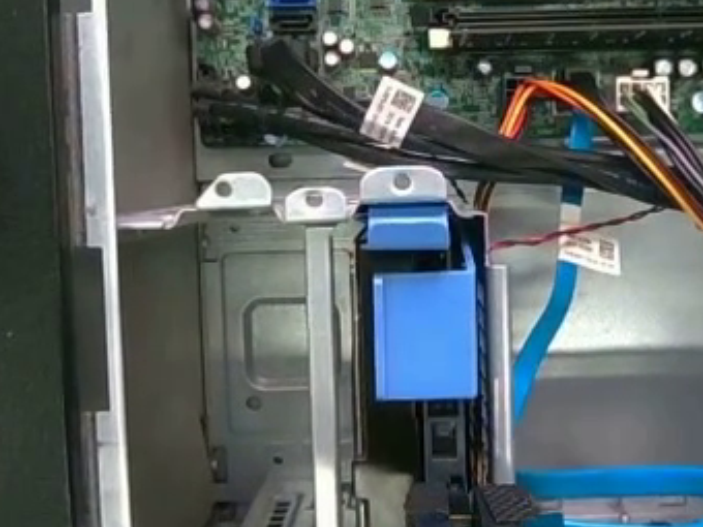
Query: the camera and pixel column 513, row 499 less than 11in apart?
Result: Yes.
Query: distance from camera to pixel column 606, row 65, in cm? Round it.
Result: 29cm.
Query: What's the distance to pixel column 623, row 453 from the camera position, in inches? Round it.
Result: 13in.
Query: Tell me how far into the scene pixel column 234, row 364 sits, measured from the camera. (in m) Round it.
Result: 0.33m.
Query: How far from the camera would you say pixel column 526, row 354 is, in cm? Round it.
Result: 26cm.
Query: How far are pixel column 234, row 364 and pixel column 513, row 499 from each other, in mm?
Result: 191mm.
